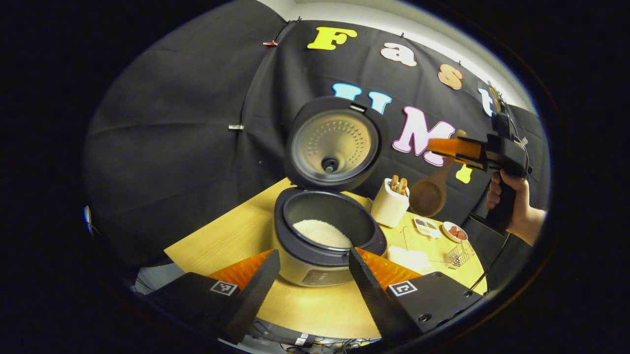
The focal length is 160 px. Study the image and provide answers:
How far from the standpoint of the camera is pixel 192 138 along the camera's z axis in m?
0.545

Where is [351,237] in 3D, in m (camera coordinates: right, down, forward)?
(0.092, 0.169, 0.376)

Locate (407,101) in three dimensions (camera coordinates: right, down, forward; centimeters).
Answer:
(51.0, -49.5, 66.2)

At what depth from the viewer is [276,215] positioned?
10.77 inches

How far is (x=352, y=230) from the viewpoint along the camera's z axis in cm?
37.9

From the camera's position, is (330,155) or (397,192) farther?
(397,192)

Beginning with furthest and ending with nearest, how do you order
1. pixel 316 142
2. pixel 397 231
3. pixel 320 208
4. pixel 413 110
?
pixel 413 110 > pixel 397 231 > pixel 320 208 > pixel 316 142

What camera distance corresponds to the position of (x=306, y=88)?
2.530 feet

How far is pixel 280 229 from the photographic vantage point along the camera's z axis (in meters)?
0.244

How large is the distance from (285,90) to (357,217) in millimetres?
849

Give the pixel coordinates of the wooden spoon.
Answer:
(428,194)

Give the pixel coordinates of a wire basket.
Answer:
[460, 253]

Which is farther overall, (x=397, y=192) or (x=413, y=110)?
(x=413, y=110)

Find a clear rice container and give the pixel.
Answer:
[416, 246]

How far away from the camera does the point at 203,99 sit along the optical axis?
492 mm

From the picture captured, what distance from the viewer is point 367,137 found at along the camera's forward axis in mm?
339

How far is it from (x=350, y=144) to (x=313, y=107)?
5.40 inches

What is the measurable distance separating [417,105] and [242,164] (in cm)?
112.1

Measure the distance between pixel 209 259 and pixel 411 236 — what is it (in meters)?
0.711

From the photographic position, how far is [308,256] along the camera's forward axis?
0.673 ft

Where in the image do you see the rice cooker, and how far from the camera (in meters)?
(315, 268), 0.198 meters
